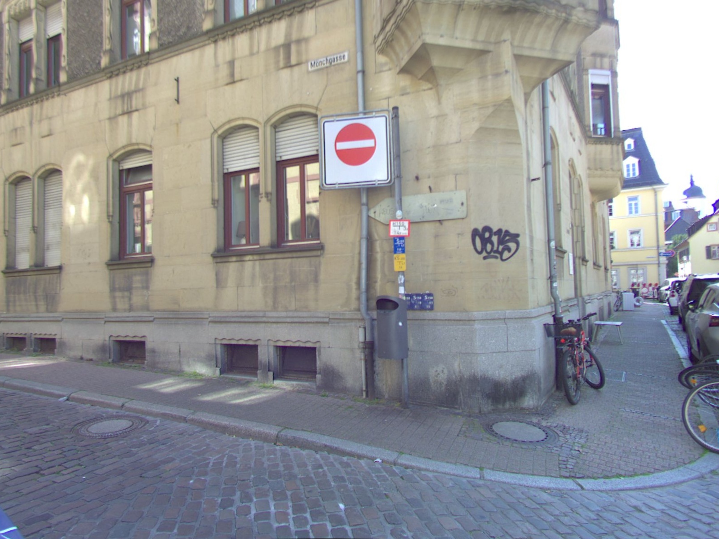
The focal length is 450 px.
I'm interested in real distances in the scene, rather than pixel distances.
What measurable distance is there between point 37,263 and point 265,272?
557 centimetres

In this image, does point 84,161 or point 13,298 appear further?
point 13,298

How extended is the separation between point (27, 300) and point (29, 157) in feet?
9.25

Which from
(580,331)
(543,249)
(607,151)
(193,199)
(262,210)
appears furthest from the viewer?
(607,151)

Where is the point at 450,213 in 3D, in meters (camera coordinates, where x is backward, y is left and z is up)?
(-5.40, -1.06, 0.64)

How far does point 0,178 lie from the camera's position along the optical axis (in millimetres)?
9046

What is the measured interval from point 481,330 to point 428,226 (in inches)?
52.8

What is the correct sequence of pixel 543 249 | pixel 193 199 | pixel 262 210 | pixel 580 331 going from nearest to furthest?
pixel 580 331 → pixel 543 249 → pixel 193 199 → pixel 262 210

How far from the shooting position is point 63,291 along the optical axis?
8.11 metres

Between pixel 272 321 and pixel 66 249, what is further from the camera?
pixel 66 249

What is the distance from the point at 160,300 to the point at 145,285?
0.39m

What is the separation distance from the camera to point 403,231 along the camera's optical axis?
17.7 ft

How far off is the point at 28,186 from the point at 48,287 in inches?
94.1

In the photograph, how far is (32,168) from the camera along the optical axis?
8.57 metres

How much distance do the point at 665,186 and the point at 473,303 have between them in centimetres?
4318

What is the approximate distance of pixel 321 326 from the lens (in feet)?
19.8

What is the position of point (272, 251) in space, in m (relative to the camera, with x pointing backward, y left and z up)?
(-6.30, 1.24, 0.25)

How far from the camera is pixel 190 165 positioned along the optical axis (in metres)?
6.96

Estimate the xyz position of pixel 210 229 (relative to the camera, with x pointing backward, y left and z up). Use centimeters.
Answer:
(-678, 230, 61)

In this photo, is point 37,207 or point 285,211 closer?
point 285,211

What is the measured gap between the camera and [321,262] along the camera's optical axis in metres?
6.06

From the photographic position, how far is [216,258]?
264 inches

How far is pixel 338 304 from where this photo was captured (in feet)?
19.3
